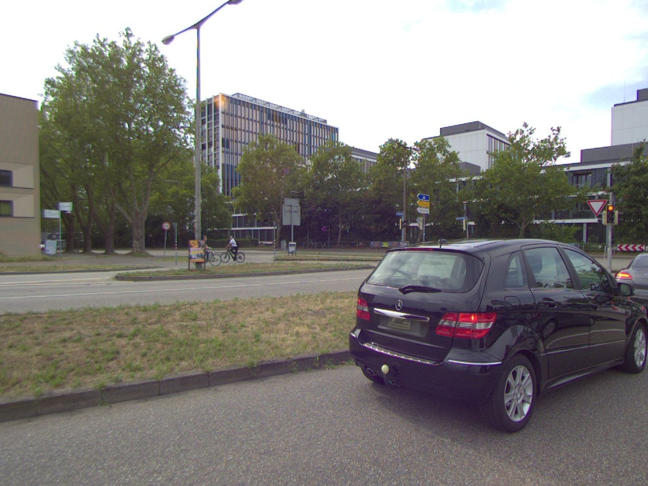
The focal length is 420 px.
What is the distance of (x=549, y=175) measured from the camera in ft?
126

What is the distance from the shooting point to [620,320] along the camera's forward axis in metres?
4.85

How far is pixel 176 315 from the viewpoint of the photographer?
6.47 meters

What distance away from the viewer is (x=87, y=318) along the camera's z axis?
6.00 metres

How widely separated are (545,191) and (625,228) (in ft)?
24.6

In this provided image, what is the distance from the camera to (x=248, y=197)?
64227mm

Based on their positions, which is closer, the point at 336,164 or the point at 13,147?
the point at 13,147

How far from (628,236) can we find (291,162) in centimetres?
4513

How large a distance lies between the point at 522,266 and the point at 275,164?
216 feet

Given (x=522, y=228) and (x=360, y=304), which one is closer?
(x=360, y=304)

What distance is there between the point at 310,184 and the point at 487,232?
23.5 m

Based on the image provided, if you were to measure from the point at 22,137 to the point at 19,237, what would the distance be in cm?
939

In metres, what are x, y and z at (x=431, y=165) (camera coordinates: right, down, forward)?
(11.75, -8.04, 44.67)

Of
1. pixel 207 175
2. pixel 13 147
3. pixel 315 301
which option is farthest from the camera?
pixel 207 175

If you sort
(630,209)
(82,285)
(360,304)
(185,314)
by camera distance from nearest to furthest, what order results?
(360,304)
(185,314)
(82,285)
(630,209)

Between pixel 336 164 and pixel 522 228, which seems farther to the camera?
pixel 336 164

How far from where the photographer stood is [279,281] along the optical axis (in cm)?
1308

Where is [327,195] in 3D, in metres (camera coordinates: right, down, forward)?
(0.51, -6.06, 55.41)

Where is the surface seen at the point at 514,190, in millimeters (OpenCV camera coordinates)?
(18830, -4938, 40107)

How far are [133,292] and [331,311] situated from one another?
17.9 ft

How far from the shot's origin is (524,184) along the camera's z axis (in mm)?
39160

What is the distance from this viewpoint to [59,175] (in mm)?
62583

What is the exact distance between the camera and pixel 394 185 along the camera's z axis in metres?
49.8
